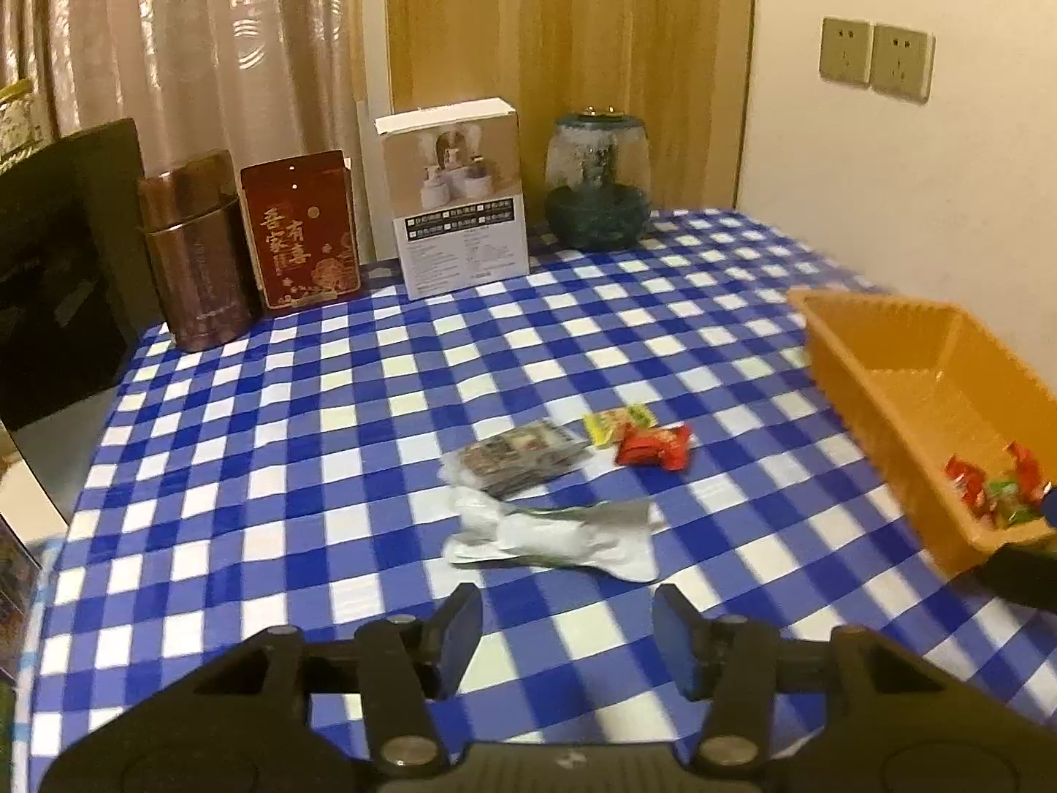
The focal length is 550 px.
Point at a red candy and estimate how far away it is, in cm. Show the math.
Pixel: (653, 446)
Endpoints: (617, 448), (691, 448)
Size in pixels = 691 - 617 = 74 px
Physical size ≈ 4.6 cm
Distance from the camera = focal length × physical size / size in pixels = 550 × 4.6 / 74 = 34.2 cm
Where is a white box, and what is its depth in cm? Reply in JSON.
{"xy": [457, 200], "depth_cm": 48.0}
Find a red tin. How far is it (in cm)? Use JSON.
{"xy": [307, 226], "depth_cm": 46.2}
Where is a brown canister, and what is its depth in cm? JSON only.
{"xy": [194, 248], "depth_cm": 40.7}
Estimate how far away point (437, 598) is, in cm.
27.2
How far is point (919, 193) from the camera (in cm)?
47.1
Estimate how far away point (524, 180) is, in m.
0.624
